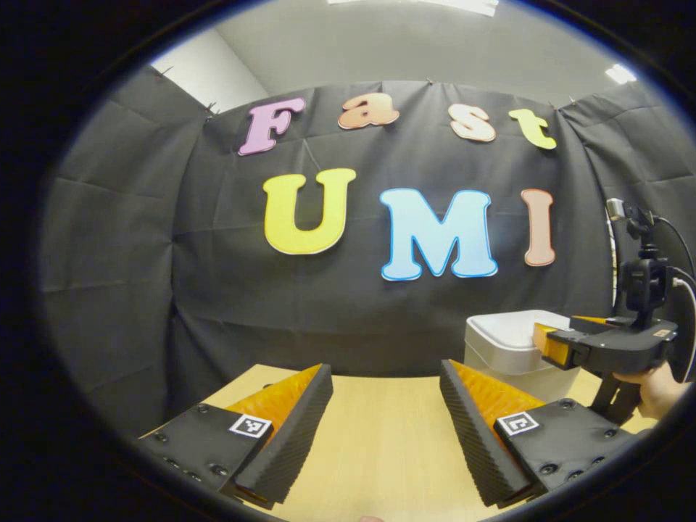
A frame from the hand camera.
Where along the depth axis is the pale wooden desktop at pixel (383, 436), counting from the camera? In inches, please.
The pale wooden desktop at pixel (383, 436) sits about 15.8 inches away.
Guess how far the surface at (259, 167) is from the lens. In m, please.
The surface at (259, 167) sits about 0.867 meters away.
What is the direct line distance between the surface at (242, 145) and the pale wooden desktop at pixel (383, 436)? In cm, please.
The distance is about 134.6 centimeters.
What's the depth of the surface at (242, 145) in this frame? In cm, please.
Close to 90.3 centimeters.
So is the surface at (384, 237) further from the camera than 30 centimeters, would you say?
yes
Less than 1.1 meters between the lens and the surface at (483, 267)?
yes
